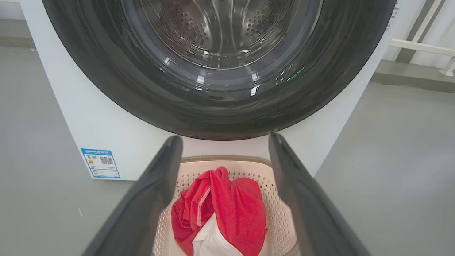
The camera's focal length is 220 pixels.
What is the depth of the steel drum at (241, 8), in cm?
36.7
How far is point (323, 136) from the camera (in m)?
0.515
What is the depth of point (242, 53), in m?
0.418
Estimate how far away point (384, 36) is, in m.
0.377
